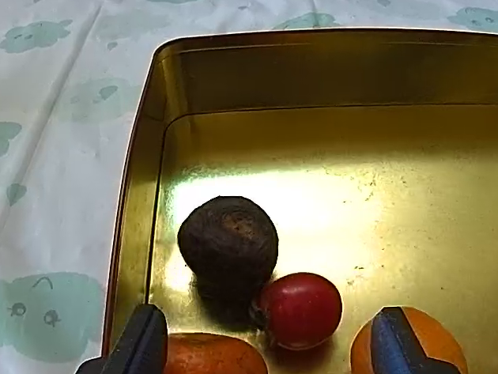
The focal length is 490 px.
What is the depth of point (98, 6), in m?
0.36
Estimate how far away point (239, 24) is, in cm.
33.1
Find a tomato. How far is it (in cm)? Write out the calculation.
Position in the image: (301, 305)
Edges: (264, 326), (339, 294)
Size in the image = √((339 - 264)² + (326 - 294)²) = 82 px
True size ≈ 2.8 cm
Distance from the camera = focal length · true size / size in the image = 490 · 2.8 / 82 = 16.7 cm
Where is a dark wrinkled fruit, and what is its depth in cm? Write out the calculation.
Position in the image: (226, 241)
Edges: (190, 269), (274, 228)
Size in the image = √((274 - 190)² + (269 - 228)²) = 93 px
True size ≈ 3.5 cm
Distance from the camera = focal length · true size / size in the image = 490 · 3.5 / 93 = 18.4 cm
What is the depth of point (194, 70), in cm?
23.8
